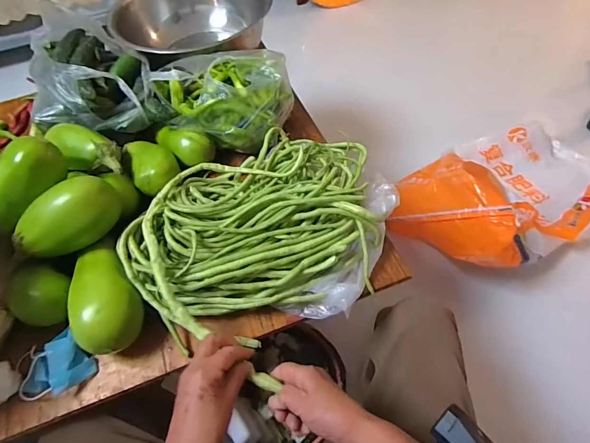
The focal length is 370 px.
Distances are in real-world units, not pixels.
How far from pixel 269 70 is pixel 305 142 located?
0.463 ft

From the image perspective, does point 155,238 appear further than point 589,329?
No

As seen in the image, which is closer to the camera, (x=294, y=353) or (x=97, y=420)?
(x=97, y=420)

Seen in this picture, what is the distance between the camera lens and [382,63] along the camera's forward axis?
165.3 centimetres

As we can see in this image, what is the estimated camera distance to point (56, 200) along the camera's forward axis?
1.647 feet

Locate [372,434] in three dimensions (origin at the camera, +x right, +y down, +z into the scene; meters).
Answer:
(0.074, 0.205, 0.356)

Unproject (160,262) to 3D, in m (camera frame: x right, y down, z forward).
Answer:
(-0.184, 0.055, 0.499)

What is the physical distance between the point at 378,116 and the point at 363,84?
0.518ft

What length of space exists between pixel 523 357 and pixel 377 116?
1064mm

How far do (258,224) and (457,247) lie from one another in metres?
0.609

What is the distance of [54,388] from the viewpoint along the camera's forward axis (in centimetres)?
47.8

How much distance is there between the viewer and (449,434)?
1.110 ft

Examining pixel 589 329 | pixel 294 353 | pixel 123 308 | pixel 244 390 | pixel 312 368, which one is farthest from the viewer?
pixel 589 329

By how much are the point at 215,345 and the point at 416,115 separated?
4.659 feet

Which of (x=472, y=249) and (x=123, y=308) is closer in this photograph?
(x=123, y=308)

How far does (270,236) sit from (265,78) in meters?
0.298

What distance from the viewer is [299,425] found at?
409mm

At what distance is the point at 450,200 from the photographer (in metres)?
0.918

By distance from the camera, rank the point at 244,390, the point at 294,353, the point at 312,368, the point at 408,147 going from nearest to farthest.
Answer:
the point at 312,368 < the point at 244,390 < the point at 294,353 < the point at 408,147

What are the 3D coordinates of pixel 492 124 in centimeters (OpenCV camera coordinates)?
(76.2, -37.6, 143.6)

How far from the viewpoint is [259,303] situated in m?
0.520

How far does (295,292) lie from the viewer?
53.8 centimetres

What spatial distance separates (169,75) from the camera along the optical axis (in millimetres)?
637
